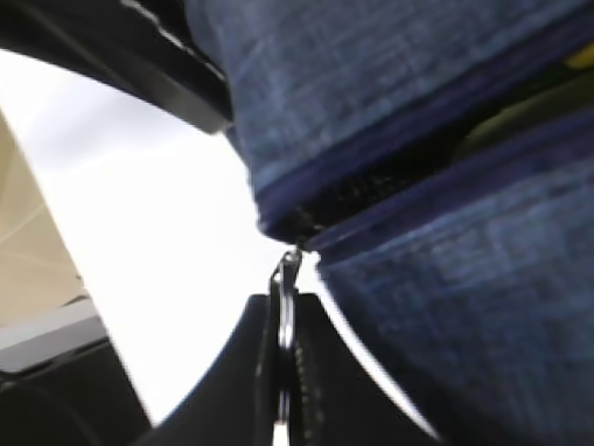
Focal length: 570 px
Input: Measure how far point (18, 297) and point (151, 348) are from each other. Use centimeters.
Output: I'd say 101cm.
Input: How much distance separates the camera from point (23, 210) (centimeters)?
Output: Its depth is about 123cm.
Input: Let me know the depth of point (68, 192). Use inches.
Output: Approximately 14in.
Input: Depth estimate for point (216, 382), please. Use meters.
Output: Point (216, 382) sits about 0.08m away.
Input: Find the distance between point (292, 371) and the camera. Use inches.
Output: I'd say 4in.
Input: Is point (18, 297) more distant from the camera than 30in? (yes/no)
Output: yes
